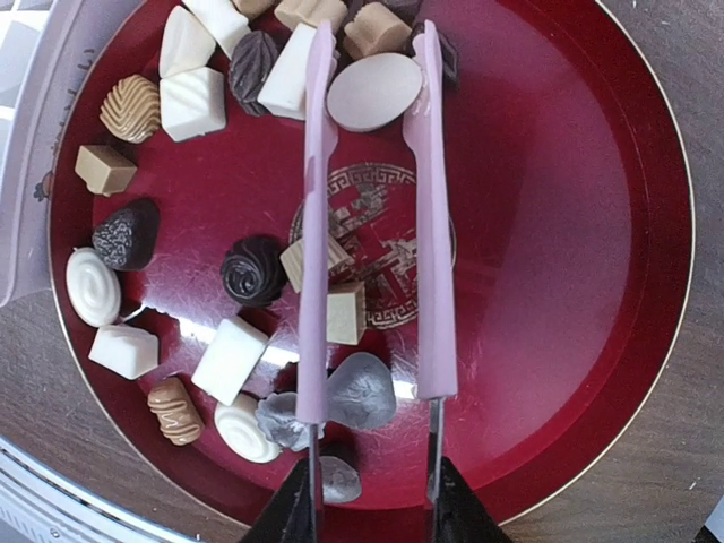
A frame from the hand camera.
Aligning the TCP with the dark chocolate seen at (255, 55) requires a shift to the left.
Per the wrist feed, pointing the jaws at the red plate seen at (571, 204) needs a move up.
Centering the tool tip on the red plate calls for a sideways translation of nine centimetres right.
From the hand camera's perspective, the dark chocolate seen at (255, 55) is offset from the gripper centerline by eleven centimetres up.
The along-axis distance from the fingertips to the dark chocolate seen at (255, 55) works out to nine centimetres.
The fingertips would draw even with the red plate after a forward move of nine centimetres.
